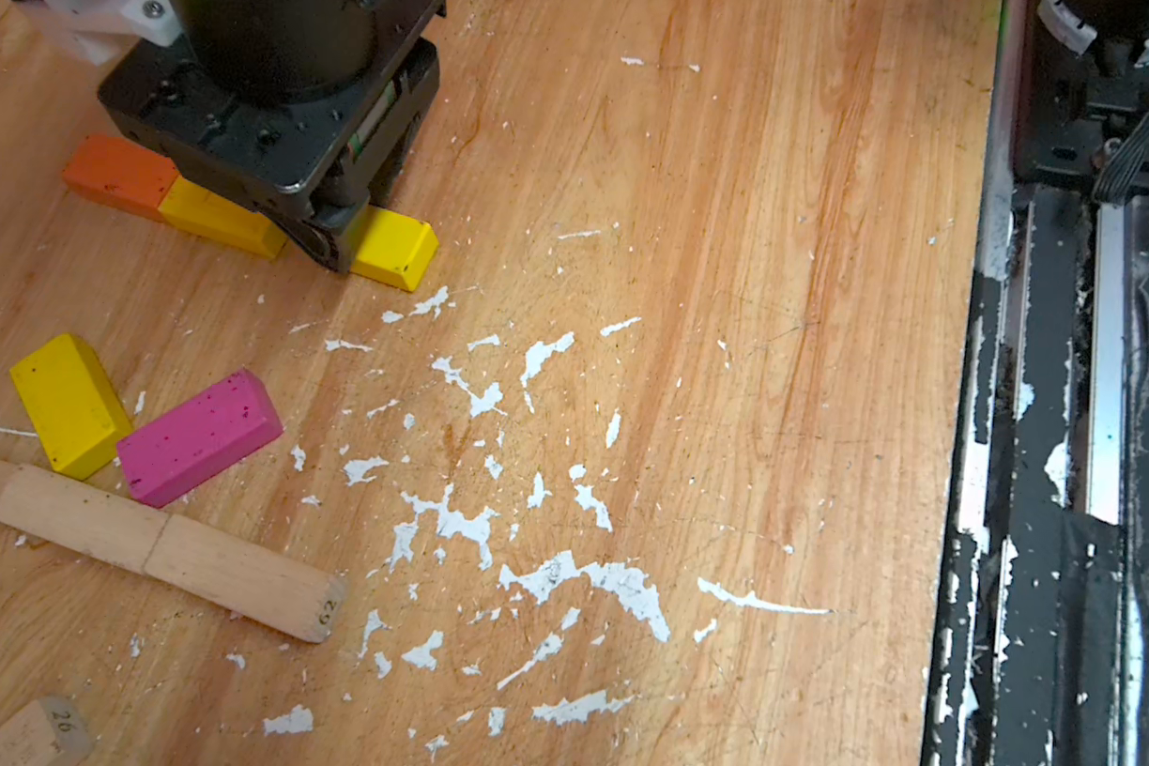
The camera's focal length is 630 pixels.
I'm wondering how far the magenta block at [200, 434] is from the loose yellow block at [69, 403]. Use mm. roughly 66 mm
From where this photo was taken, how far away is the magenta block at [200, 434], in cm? roughly 26.6 cm
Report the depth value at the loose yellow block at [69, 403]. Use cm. roughly 27.6 cm
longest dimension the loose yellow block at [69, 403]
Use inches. roughly 2.5 in
